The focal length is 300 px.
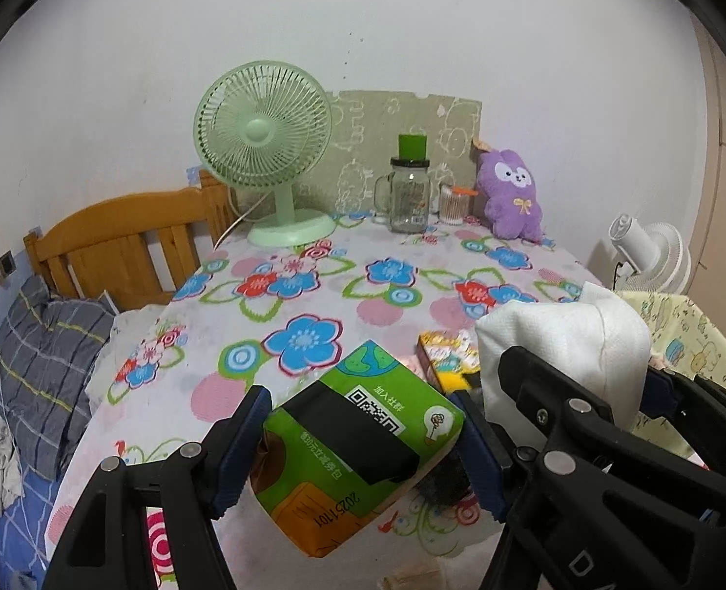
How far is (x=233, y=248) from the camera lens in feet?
1.722

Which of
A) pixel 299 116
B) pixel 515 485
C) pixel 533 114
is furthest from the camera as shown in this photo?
pixel 533 114

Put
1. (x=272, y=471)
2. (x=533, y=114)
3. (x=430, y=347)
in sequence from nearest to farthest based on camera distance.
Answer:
(x=272, y=471) < (x=430, y=347) < (x=533, y=114)

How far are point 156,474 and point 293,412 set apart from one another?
5.3 centimetres

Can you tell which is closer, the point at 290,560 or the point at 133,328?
the point at 290,560

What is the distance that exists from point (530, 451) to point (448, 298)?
1.025ft

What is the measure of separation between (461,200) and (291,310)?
1.387ft

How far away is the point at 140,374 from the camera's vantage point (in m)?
0.254

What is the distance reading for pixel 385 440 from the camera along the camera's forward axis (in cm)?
8.7

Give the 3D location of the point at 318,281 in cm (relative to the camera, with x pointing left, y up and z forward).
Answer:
(6.1, 1.9, 41.0)

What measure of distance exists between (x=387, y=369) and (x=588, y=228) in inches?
35.60

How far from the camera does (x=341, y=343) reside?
0.988 ft

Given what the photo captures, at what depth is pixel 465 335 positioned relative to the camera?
0.272 metres

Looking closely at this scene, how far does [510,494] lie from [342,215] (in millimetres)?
645

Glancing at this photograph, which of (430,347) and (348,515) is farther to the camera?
(430,347)

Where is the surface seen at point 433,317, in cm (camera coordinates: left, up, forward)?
(-8.0, -2.5, 33.7)

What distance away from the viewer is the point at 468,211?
0.659 meters

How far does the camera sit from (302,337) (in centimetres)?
31.0

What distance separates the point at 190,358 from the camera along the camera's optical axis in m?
0.279

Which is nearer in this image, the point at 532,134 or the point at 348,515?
the point at 348,515

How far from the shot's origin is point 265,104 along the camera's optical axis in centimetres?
35.1

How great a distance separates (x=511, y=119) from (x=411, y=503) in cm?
74.5

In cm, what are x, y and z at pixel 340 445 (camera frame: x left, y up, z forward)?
(0.7, -4.7, 8.6)
